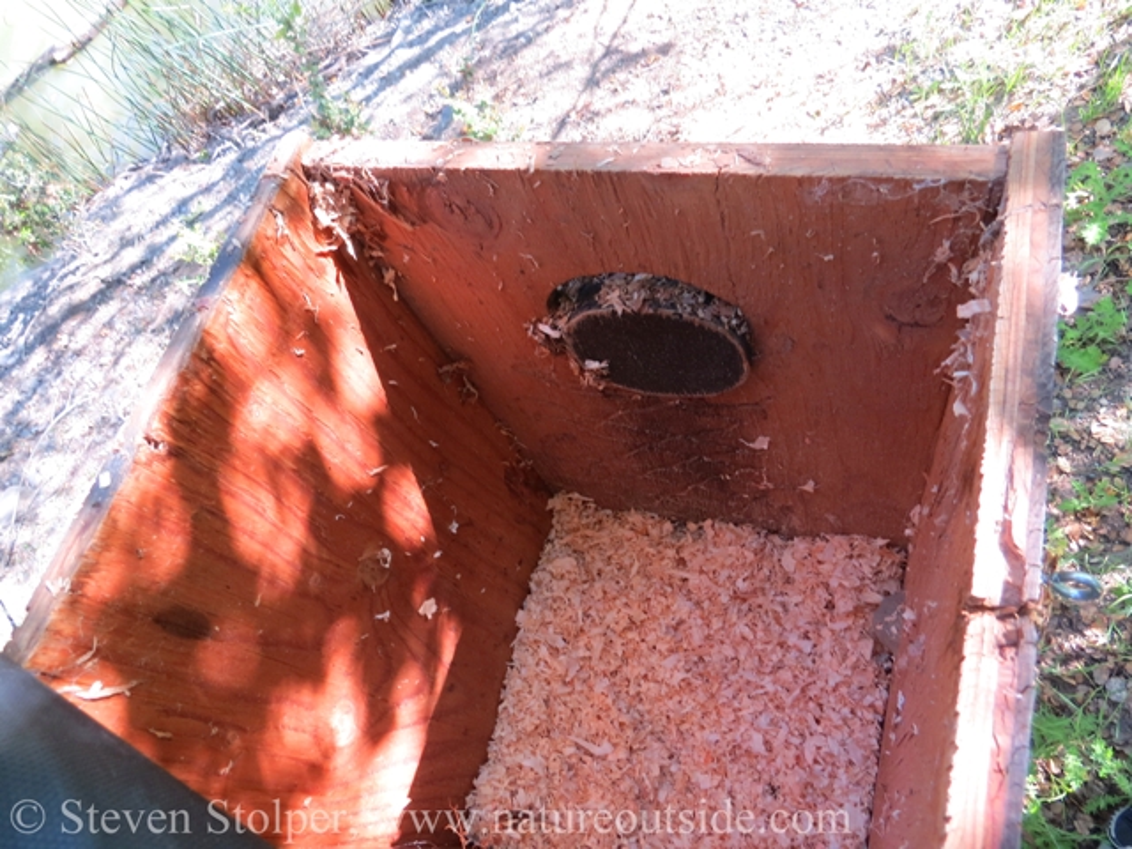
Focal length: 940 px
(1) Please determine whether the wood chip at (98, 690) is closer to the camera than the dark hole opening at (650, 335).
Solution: Yep
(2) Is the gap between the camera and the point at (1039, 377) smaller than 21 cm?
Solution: Nope
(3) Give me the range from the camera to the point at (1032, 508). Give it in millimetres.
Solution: 310 mm
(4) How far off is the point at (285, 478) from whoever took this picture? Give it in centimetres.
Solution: 46.1 cm
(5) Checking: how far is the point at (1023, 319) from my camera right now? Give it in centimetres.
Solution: 33.1 cm
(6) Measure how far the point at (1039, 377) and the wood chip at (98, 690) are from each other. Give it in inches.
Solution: 14.7 in
